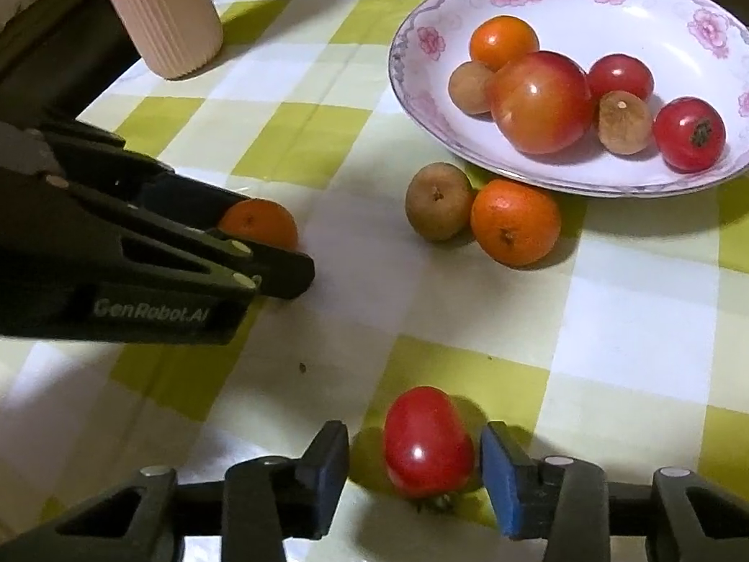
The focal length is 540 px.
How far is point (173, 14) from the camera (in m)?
0.269
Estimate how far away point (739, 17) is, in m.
0.249
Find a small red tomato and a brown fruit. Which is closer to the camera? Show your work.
Small red tomato: at (431, 459), depth ≈ 13.6 cm
Brown fruit: at (438, 199), depth ≈ 19.8 cm
Depths: 13.6 < 19.8
Closer: small red tomato
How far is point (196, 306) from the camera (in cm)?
12.5
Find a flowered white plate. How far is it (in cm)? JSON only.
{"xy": [587, 14], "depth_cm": 26.1}
